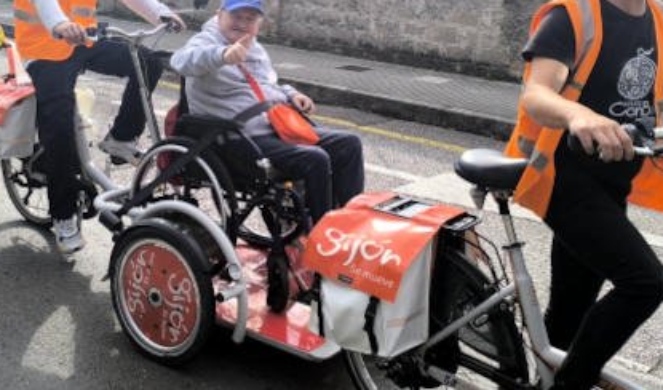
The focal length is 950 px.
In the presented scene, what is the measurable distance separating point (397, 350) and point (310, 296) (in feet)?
1.55

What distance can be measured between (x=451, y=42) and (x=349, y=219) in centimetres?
950

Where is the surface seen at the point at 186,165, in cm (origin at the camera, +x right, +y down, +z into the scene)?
(-67, -14, 429)

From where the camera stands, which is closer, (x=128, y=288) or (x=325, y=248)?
(x=325, y=248)

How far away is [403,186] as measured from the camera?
7.15 meters

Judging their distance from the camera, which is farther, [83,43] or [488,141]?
[488,141]

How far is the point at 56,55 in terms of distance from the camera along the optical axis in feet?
16.8

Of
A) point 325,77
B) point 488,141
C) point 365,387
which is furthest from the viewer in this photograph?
point 325,77

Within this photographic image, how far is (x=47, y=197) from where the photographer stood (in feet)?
19.1

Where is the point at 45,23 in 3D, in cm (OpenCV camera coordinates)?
(-149, -89, 484)

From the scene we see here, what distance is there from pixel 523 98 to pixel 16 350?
2.52 metres

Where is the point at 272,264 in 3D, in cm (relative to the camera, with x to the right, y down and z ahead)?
(-25, 29, 400)

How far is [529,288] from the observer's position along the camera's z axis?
315 cm

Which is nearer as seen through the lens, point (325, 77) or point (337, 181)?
point (337, 181)

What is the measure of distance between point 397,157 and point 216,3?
28.6 feet

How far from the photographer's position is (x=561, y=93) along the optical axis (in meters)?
3.01

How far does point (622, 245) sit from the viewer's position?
2.92 m

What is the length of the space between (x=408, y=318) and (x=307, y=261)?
0.40 metres

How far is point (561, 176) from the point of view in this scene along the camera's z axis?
9.95ft

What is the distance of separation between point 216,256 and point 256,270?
0.45m

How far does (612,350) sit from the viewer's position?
2.96m

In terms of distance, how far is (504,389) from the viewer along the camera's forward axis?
129 inches

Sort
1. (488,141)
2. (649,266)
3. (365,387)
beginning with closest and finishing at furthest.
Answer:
(649,266) < (365,387) < (488,141)
